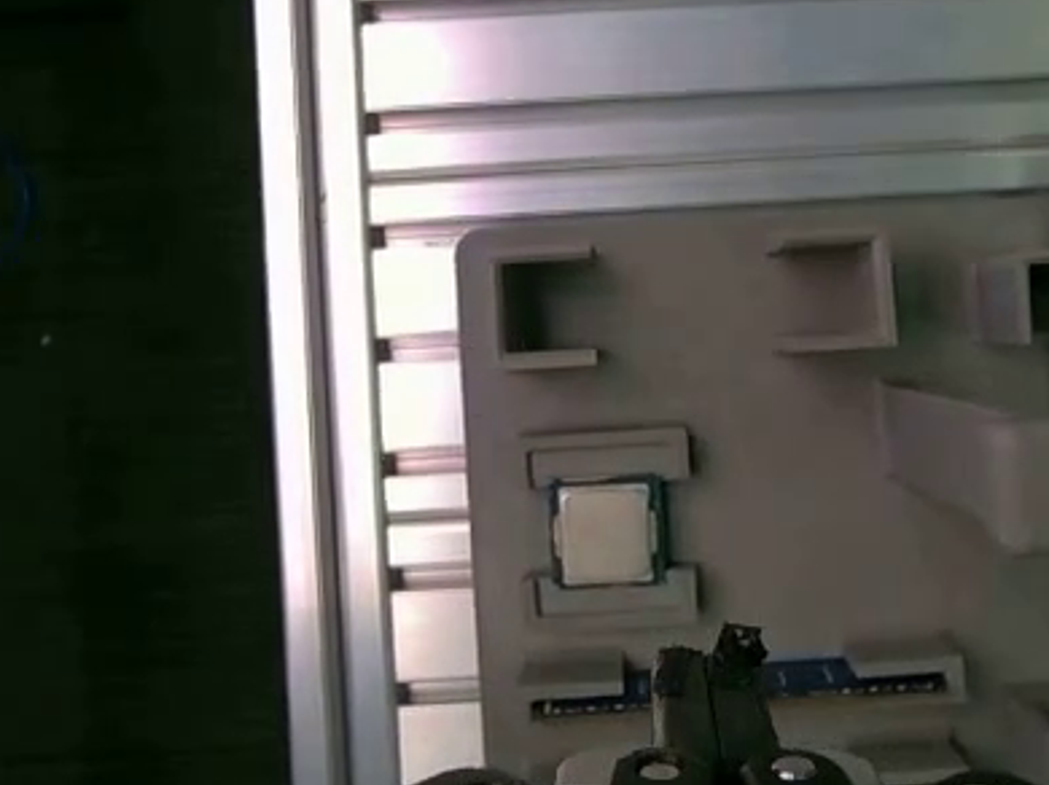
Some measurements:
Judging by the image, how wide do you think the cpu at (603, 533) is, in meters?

around 0.038 m

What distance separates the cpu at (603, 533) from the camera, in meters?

around 0.353 m

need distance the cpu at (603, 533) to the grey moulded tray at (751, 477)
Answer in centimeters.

around 5.5 cm

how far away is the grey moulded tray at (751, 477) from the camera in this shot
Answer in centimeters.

around 36.9 cm

